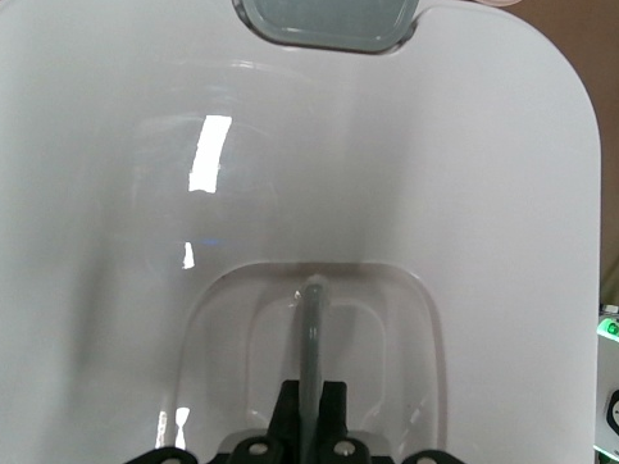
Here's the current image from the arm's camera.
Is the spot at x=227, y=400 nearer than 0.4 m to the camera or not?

yes

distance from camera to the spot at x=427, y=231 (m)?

0.196 m

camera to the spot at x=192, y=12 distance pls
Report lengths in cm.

16.0 cm

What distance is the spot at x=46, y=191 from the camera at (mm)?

167 mm

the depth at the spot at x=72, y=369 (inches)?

7.0 in

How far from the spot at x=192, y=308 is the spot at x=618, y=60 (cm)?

67.3 cm

